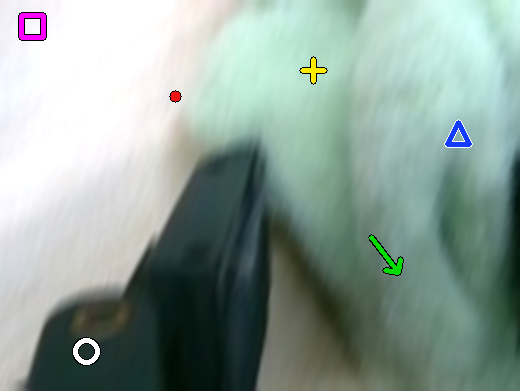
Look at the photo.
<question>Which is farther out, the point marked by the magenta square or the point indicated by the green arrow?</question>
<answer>the point marked by the magenta square</answer>
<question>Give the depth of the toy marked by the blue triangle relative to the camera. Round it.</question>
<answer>approximately 8 cm</answer>
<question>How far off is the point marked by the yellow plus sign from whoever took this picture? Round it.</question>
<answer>approximately 9 cm</answer>
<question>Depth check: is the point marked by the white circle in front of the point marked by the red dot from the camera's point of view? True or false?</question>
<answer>true</answer>
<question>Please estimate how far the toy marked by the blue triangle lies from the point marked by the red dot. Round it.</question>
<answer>approximately 6 cm</answer>
